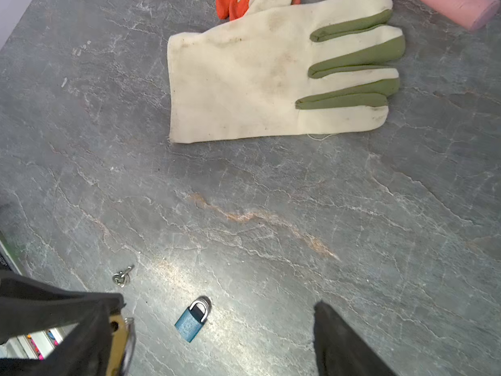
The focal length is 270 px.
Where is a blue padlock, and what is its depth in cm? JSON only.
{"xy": [192, 320], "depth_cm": 29.9}
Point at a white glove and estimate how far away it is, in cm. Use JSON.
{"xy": [280, 72], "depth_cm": 30.9}
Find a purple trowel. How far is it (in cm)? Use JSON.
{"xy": [468, 6], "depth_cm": 23.6}
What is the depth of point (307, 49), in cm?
29.7
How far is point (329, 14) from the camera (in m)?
0.288
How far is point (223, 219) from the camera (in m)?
0.313
